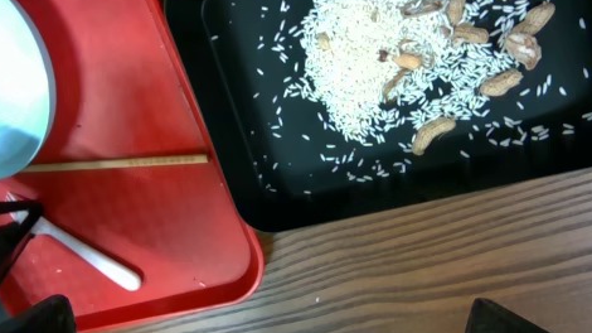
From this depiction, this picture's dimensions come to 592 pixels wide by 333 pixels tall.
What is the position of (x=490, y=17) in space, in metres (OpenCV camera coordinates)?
(0.122, -0.094, 0.264)

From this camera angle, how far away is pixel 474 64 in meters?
0.275

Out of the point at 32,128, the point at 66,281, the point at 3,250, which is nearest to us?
the point at 3,250

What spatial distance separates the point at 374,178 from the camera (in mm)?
311

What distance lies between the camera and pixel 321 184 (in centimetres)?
32.1

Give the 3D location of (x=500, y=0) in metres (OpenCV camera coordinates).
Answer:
(0.127, -0.103, 0.261)

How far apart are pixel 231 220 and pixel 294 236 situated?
5.5 cm

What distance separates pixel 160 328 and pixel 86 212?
137 millimetres

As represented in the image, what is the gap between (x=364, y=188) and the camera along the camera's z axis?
0.313 m

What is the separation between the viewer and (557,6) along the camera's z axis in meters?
0.258

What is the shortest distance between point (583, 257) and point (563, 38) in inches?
6.22

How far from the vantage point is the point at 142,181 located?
0.346 m

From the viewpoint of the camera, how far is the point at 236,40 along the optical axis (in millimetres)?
296

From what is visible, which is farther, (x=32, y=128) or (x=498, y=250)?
(x=32, y=128)

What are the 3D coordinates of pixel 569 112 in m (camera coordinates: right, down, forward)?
(0.178, -0.035, 0.276)

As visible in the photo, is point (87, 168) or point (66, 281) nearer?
point (87, 168)

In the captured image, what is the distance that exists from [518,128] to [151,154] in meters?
0.277

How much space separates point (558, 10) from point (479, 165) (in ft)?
0.347

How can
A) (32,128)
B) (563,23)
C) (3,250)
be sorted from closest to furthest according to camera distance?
(563,23) < (3,250) < (32,128)

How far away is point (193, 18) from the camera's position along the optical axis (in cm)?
28.4

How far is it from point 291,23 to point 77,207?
0.257 meters

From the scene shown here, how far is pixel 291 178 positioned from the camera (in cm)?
32.3

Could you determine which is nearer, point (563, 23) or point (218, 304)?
point (563, 23)
